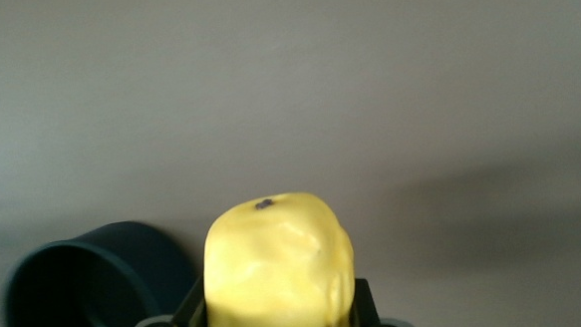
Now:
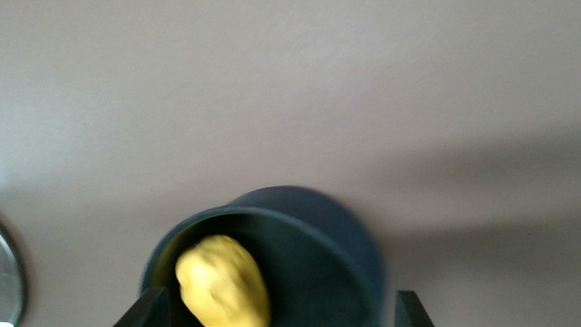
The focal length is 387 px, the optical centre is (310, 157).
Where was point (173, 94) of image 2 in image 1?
[50, 153]
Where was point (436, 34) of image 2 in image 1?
[223, 118]
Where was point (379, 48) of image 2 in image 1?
[187, 126]
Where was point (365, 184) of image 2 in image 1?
[184, 222]
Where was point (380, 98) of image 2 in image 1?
[190, 160]
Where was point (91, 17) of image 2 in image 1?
out of view
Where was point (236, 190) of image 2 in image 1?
[97, 226]
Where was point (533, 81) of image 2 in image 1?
[284, 151]
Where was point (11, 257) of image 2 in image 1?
out of view
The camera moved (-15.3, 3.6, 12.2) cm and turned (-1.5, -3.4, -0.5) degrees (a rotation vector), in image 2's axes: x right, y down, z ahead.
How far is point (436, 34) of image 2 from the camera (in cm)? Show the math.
Same point in image 1: (223, 118)
Lens distortion: small
Without the rotation = (223, 118) rotated by (1.5, 3.4, 0.5) degrees = (247, 108)
Shift in x = 247 − 436 = -189 px
Pixels from centre = 247 − 310 = -63 px
Depth = (focal length × move right − pixels from centre × move ahead) / shift = (387 × (-15.3) − (-63) × 12.2) / (-189) = (-5921.1 − (-768.6)) / (-189) = -5152.5 / (-189) = 27.3 cm
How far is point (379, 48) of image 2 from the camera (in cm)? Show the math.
Same point in image 1: (187, 126)
Lens distortion: small
Without the rotation = (187, 126) rotated by (1.5, 3.4, 0.5) degrees = (212, 115)
Shift in x = 212 − 379 = -167 px
Pixels from centre = 212 − 310 = -98 px
Depth = (focal length × move right − pixels from centre × move ahead) / shift = (387 × (-15.3) − (-98) × 12.2) / (-167) = (-5921.1 − (-1195.6)) / (-167) = -4725.5 / (-167) = 28.3 cm
